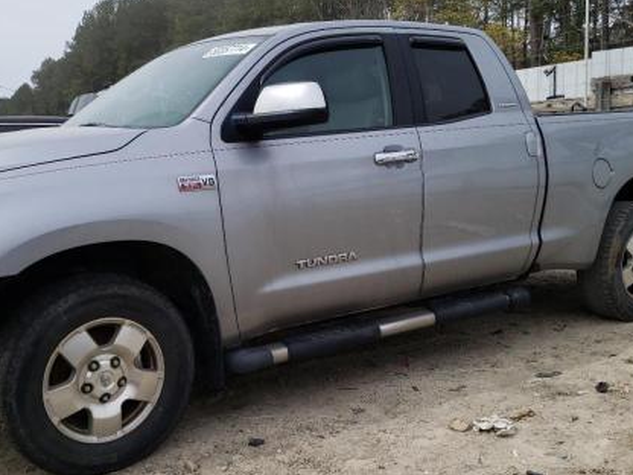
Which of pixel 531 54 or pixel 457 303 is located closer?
pixel 457 303

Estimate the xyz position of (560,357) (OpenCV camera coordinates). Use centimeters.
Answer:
(151, 74, 486)

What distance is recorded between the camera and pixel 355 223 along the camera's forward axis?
3.92m

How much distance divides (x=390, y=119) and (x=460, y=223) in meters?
0.71

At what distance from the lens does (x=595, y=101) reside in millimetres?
9502

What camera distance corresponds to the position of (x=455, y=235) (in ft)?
14.3

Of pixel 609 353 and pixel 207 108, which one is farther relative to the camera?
pixel 609 353

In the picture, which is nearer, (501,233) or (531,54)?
(501,233)

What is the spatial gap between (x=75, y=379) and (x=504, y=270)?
2.65 meters

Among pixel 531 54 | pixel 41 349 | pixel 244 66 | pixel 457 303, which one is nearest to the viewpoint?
pixel 41 349

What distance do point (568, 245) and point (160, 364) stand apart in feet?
9.31

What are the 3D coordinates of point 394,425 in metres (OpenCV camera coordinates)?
(0.38, 0.92, 3.82)

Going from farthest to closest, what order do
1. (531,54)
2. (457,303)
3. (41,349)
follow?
(531,54) → (457,303) → (41,349)

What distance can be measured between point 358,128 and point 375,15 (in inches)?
1658

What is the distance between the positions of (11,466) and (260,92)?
2.06 meters

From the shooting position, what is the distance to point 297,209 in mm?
3721

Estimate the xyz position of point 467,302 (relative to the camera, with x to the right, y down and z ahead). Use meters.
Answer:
(0.88, 0.38, 4.57)

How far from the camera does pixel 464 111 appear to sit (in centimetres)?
455

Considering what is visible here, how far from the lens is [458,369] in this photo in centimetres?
466

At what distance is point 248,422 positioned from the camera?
393 cm

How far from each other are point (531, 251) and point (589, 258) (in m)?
0.61

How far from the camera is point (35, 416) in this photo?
10.1 ft

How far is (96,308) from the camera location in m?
3.19
